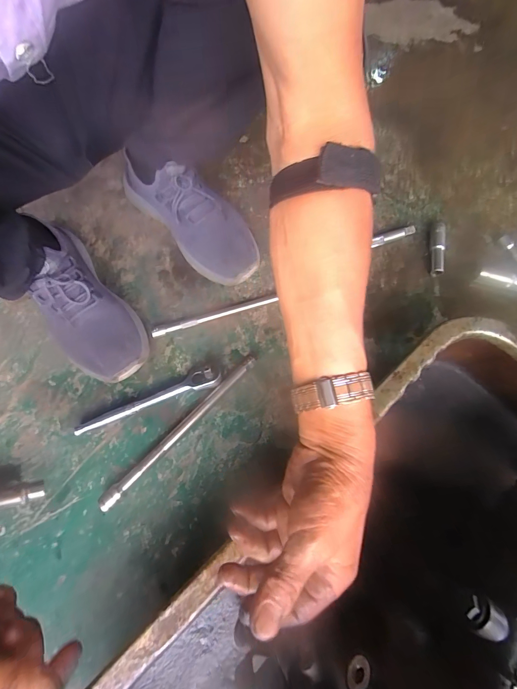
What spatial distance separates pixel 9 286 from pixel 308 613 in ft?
1.273

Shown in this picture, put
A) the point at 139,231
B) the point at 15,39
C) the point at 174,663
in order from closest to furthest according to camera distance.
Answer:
the point at 15,39
the point at 174,663
the point at 139,231

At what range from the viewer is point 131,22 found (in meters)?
0.251

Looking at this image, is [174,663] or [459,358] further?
[459,358]

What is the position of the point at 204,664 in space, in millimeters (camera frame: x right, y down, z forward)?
(-56, 333, 344)

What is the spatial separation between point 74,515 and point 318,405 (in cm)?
35.2

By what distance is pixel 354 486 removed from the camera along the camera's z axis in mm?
204

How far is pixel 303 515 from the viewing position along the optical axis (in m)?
0.200

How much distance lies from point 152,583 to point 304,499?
28.0 cm

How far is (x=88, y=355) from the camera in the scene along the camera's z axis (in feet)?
1.368

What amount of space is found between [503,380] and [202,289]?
403 mm

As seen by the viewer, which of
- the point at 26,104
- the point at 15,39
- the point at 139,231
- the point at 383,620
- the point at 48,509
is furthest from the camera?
the point at 139,231

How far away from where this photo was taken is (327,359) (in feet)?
0.720

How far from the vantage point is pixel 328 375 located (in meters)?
0.221

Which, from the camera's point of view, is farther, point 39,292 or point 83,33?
point 39,292

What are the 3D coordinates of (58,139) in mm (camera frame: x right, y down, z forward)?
(-208, -213, 344)

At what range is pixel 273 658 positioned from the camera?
0.297 meters

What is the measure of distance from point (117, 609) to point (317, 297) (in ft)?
1.324

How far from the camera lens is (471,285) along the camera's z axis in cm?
47.9

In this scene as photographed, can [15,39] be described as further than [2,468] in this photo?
No

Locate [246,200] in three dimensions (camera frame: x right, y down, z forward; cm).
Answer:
(-2.0, -23.4, 53.6)

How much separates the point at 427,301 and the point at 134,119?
0.444 metres

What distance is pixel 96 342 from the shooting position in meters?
0.411
